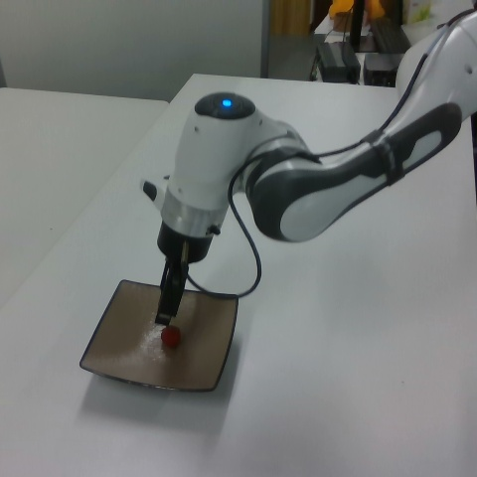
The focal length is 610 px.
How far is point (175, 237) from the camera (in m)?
0.810
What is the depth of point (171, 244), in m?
0.820
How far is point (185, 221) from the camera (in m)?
0.780
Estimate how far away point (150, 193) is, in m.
0.832
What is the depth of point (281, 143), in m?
0.734
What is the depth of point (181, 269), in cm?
83.9
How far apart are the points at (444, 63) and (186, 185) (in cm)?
32.6
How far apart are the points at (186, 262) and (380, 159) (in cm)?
28.7
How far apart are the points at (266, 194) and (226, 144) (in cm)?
7.5
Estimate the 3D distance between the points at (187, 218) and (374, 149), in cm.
23.8
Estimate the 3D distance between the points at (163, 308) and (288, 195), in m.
0.263
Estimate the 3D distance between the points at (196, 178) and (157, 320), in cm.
25.1
